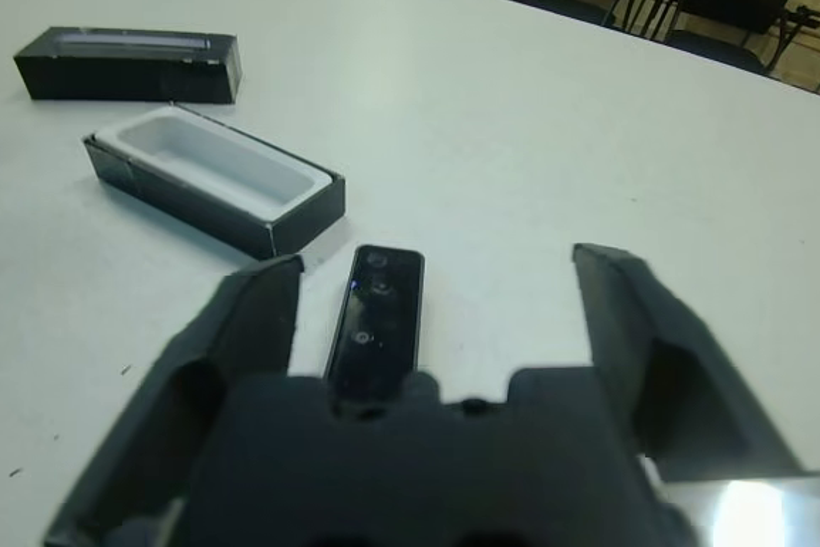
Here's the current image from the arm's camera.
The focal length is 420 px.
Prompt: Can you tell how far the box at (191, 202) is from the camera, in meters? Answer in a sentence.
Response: Measured from the camera, the box at (191, 202) is 0.170m away.

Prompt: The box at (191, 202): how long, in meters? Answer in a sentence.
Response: Taking its longest dimension, the box at (191, 202) measures about 0.107m.

